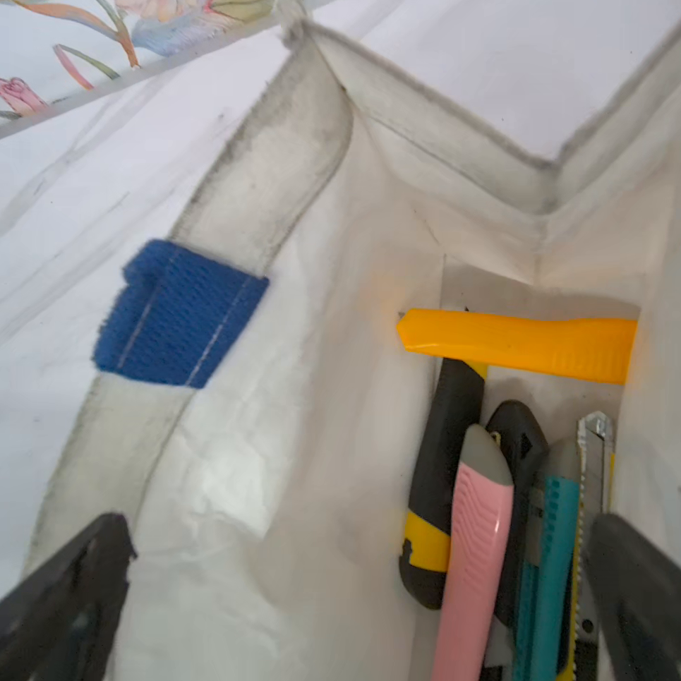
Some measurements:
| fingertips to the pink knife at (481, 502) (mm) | 182 |
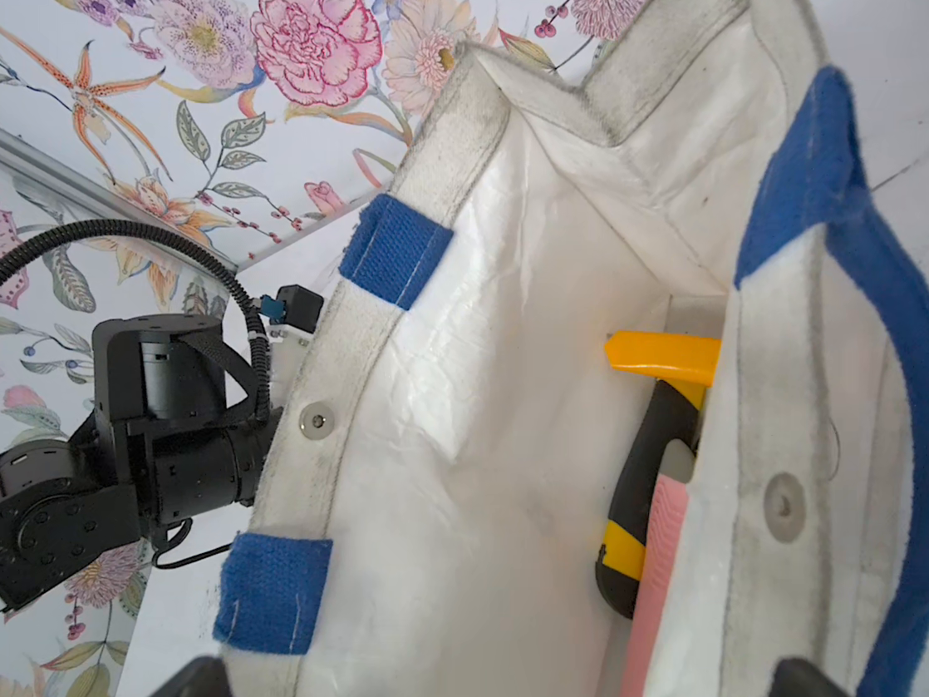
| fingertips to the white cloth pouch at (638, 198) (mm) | 184 |
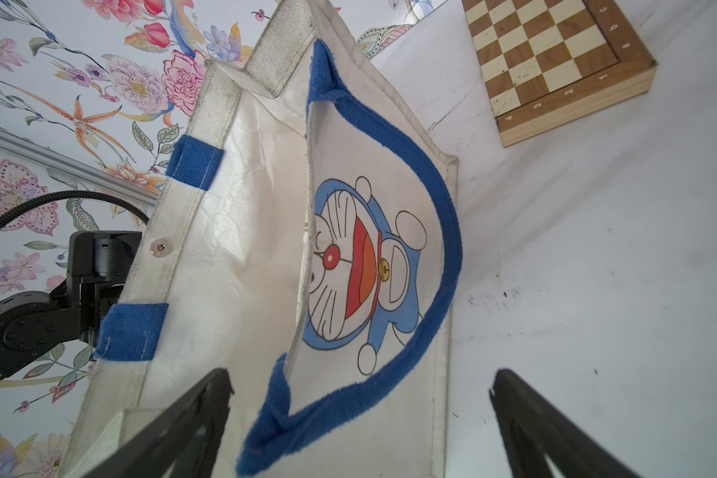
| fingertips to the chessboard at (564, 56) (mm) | 344 |
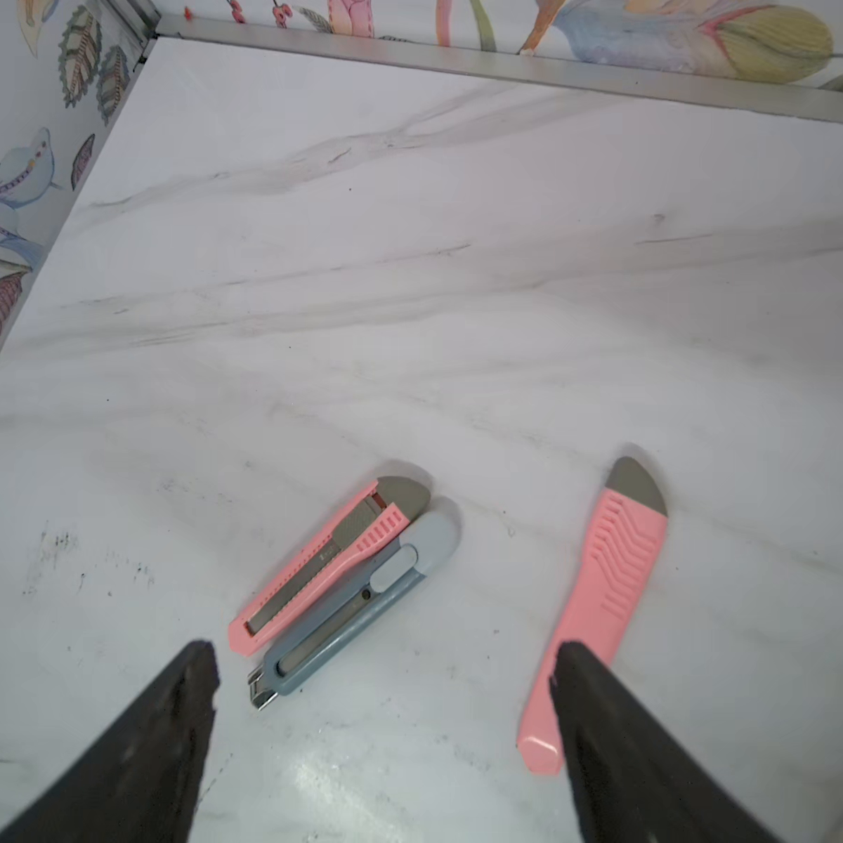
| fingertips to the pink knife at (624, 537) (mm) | 201 |
